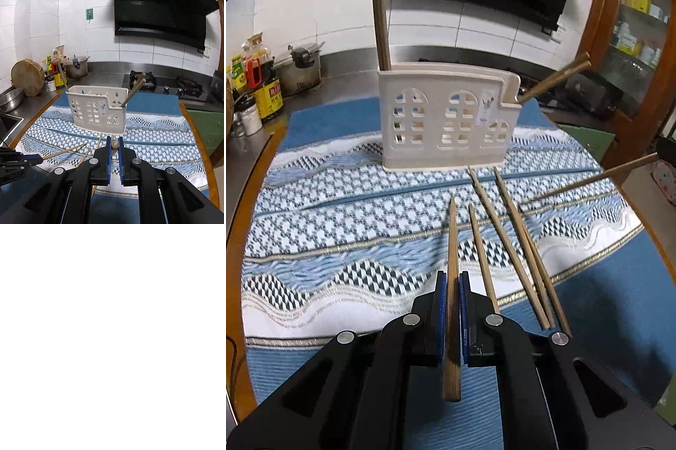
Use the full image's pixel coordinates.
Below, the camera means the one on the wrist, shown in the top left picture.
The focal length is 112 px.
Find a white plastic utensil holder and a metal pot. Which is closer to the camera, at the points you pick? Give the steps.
White plastic utensil holder: pixel (98, 108), depth ≈ 32.6 cm
Metal pot: pixel (77, 66), depth ≈ 77.6 cm
Comparison: 32.6 < 77.6
Closer: white plastic utensil holder
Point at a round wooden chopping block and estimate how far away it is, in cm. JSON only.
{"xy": [27, 77], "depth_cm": 61.7}
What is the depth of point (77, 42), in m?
0.951
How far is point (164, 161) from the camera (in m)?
0.276
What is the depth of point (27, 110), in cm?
55.2
